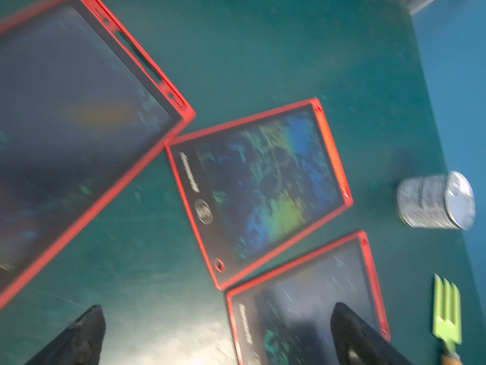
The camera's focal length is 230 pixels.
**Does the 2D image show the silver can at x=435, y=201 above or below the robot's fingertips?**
above

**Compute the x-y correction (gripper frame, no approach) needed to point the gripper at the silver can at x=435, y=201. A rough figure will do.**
right by 29 centimeters, down by 7 centimeters

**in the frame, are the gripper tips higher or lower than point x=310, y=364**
higher

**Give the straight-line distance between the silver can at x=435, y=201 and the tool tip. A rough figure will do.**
36 centimeters

